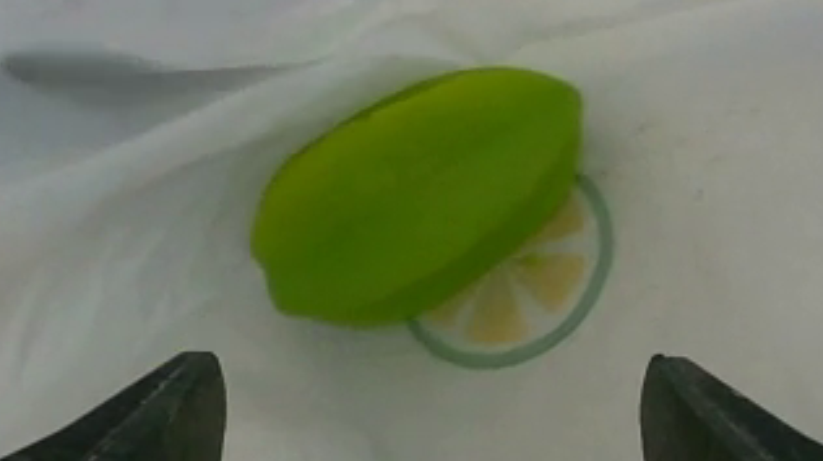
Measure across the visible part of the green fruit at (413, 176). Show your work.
Actual span ≈ 5.4 cm
Endpoints: (372, 108), (475, 280)
Apparent span = √((475 - 372)² + (280 - 108)²) = 200 px
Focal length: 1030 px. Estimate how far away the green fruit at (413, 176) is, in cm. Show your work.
Depth = focal length × actual span / apparent span = 1030 × 5.4 / 200 = 27.8 cm
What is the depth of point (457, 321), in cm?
28.3
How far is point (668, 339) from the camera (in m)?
0.251
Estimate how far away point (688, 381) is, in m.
0.128
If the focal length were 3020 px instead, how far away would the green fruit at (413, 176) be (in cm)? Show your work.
Depth = focal length × actual span / apparent span = 3020 × 5.4 / 200 = 81.5 cm
